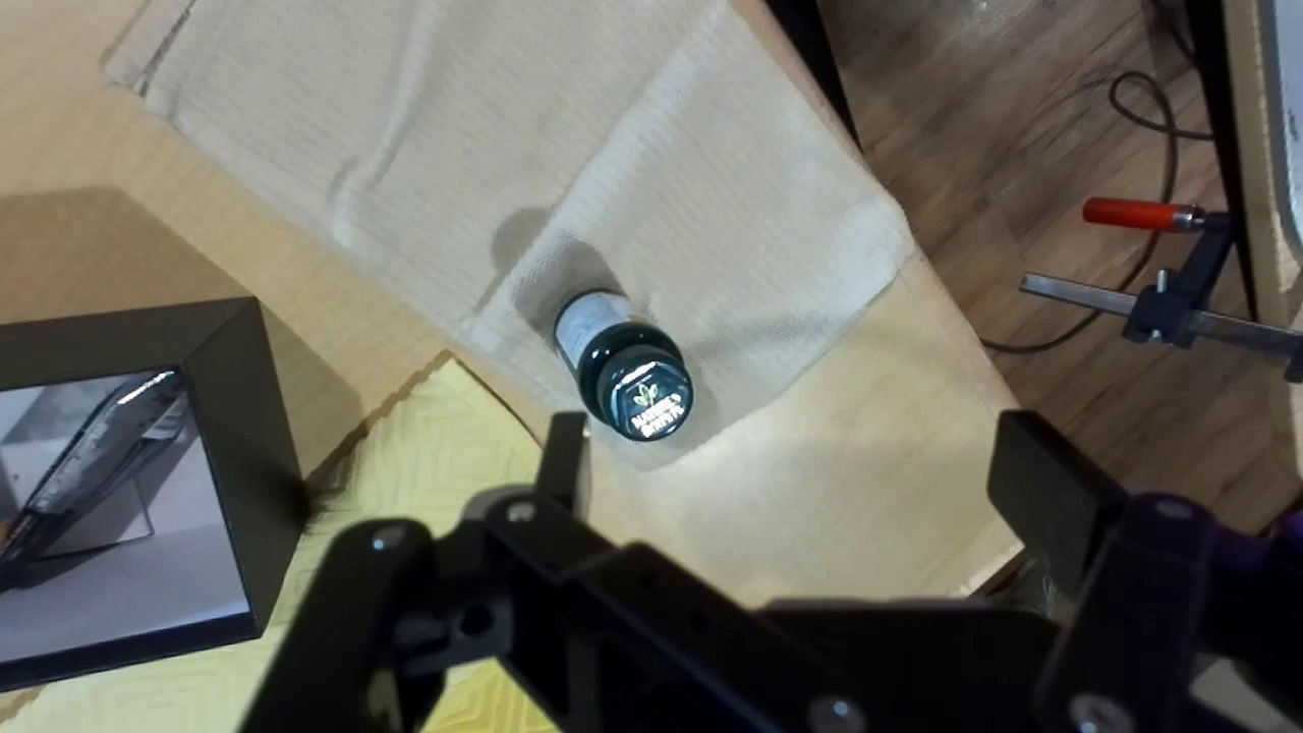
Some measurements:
Prompt: To set a sponge in the opposite half of the image from the part of the large yellow cloth seen at (450, 446), should the robot put it in the left or right half?
Response: right

Prompt: If this photo were cropped to just its left half, would most of the large yellow cloth seen at (450, 446) survive the crop?
Response: yes

